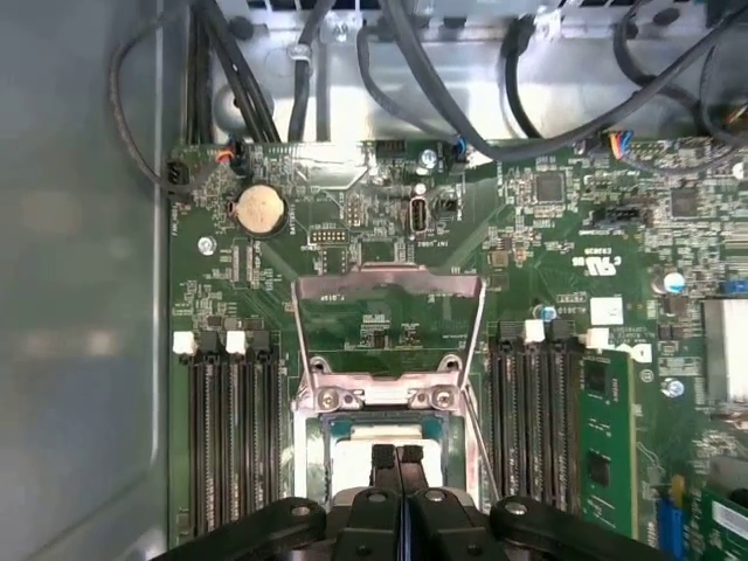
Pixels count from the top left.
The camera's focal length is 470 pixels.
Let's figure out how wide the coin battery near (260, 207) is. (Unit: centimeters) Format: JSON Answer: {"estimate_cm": 2.3}
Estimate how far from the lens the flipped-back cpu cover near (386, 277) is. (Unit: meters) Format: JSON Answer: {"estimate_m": 0.194}
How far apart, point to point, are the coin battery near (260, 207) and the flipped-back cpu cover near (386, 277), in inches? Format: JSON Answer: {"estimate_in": 2.3}
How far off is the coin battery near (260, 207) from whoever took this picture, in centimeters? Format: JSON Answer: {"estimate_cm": 19.1}
